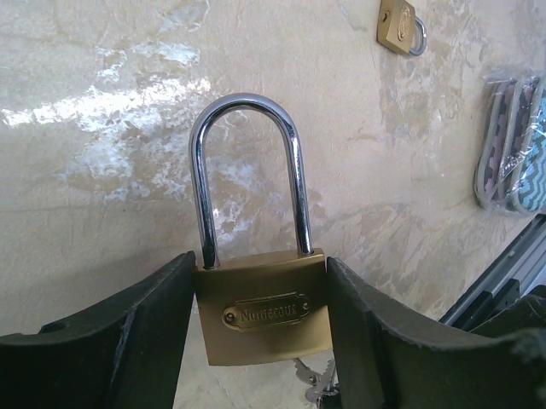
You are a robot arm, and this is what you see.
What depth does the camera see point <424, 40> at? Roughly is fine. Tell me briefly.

Around 280 mm.

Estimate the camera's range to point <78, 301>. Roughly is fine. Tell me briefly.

Somewhere near 153 mm.

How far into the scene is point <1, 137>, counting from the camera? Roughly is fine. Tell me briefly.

Point <1, 137> sits about 130 mm away.

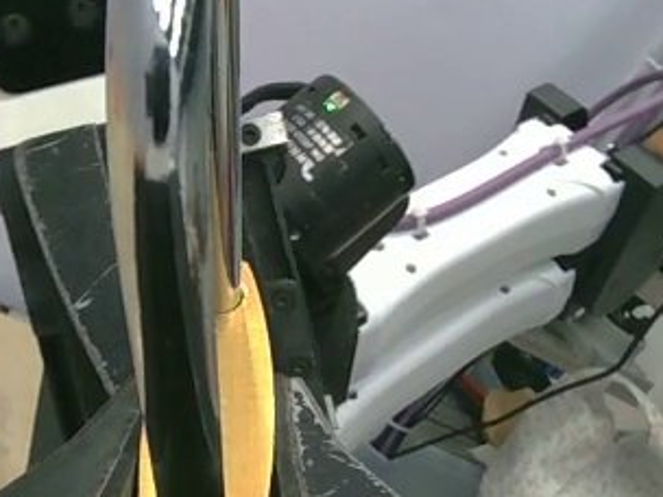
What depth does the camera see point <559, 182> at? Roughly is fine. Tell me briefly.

Around 445 mm.

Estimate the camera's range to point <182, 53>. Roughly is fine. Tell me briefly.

Somewhere near 73 mm.

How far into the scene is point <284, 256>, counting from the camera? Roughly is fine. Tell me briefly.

Point <284, 256> sits about 238 mm away.

